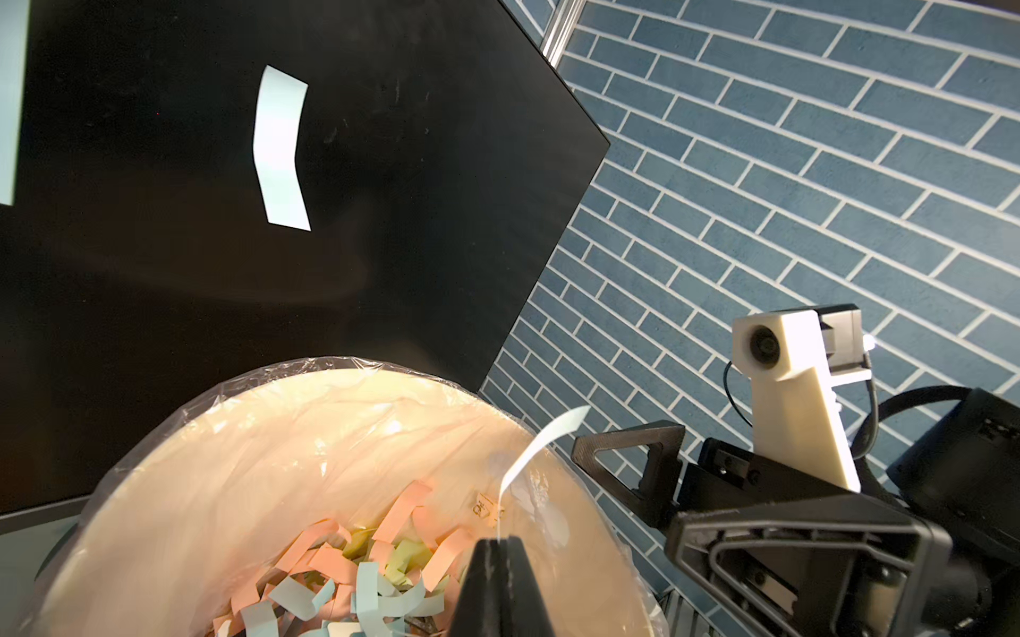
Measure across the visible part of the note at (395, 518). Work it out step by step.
Physical size ≈ 6.6 cm
Endpoints: (377, 541), (423, 484)
Apparent size = √((423 - 377)² + (541 - 484)²) = 73 px
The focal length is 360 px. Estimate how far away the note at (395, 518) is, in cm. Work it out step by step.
Depth = focal length · physical size / apparent size = 360 · 6.6 / 73 = 32.5 cm
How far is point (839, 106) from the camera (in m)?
0.463
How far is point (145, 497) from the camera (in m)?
0.144
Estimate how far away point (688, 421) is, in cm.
60.2
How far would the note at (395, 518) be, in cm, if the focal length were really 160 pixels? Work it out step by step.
Depth = focal length · physical size / apparent size = 160 · 6.6 / 73 = 14.5 cm
